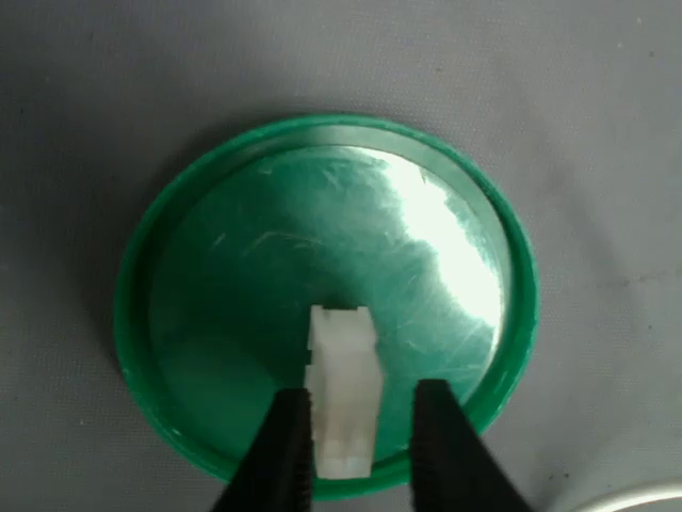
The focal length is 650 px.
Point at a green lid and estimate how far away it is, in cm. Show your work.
Pixel: (214, 268)
Edge pixels: (149, 423), (497, 191)
Span in pixels = √((497 - 149)² + (423 - 191)²) = 418 px
Actual span ≈ 8.8 cm
Distance from the camera = focal length · actual span / span in pixels = 650 · 8.8 / 418 = 13.7 cm
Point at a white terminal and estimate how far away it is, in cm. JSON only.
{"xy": [341, 390], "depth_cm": 11.2}
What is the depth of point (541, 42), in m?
0.123
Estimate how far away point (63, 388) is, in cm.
14.1
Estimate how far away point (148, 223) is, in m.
0.128
